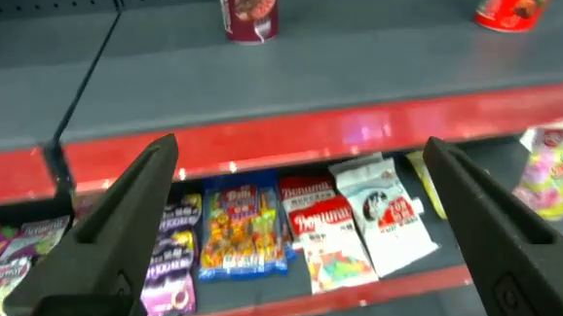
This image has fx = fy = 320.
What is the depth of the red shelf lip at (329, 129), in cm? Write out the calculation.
Actual span ~ 4.2 cm
Opposite edges: (327, 111), (333, 158)
Span in the image = sqrt((333 - 327)**2 + (158 - 111)**2) = 47 px
Distance = focal length * actual span / span in the image = 320 * 4.2 / 47 = 28.6 cm
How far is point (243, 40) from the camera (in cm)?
35.8
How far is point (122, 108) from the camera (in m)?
0.276
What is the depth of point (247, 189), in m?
0.679
